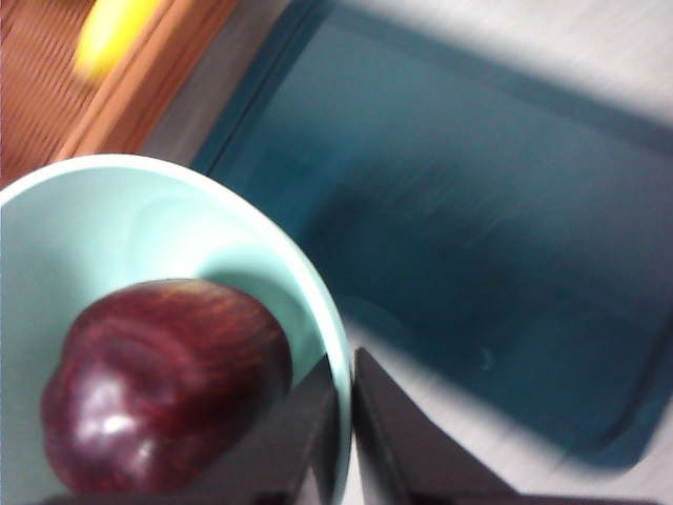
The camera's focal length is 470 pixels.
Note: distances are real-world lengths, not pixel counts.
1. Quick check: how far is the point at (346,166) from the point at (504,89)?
92 mm
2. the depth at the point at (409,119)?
259 mm
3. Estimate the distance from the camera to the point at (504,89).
251 mm
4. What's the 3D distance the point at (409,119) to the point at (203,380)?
193 mm
